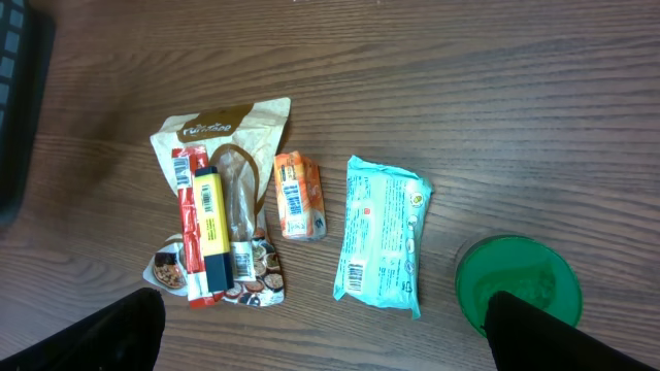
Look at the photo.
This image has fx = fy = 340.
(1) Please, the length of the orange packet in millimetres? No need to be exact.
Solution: It comes to about 77 mm.
